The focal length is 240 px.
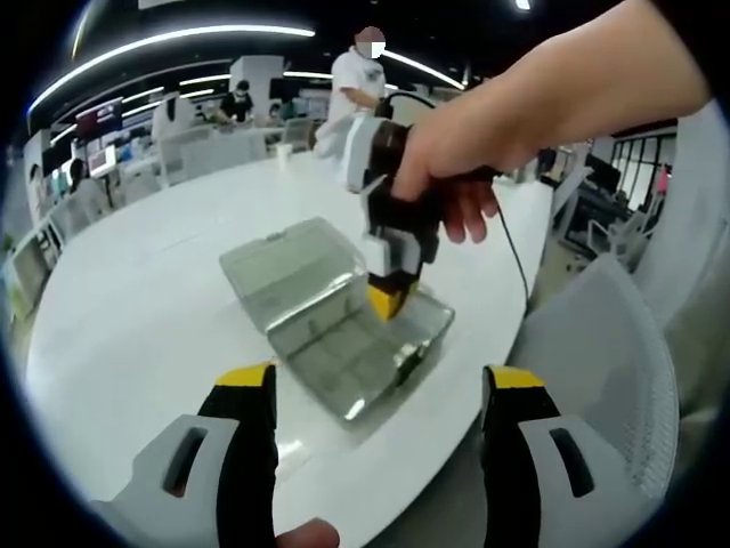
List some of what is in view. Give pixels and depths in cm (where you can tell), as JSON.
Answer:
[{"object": "box", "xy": [343, 331], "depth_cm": 27.7}, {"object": "person", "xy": [356, 80]}, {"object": "round white table", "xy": [137, 285]}]

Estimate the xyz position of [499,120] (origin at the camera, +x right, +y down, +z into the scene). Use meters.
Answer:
(0.071, -0.083, 0.108)

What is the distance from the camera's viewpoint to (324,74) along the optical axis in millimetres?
3453

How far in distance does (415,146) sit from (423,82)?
5.422 m

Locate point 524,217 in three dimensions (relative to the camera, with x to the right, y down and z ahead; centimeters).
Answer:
(49.0, -15.9, 68.1)

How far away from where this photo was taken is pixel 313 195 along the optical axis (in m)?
0.632

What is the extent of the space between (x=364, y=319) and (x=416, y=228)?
15.2 centimetres

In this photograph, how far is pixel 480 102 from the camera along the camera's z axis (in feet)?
0.353

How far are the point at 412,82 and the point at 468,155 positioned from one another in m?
5.322

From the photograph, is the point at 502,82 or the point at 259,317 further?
the point at 259,317

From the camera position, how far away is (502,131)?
11.2cm

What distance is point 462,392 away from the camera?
221 mm

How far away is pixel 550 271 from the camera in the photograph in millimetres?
1901

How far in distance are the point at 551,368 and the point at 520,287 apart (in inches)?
7.93

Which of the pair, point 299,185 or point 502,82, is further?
point 299,185

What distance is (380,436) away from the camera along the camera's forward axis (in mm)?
180

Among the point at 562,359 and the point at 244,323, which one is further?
the point at 244,323

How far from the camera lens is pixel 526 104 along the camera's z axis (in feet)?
0.316
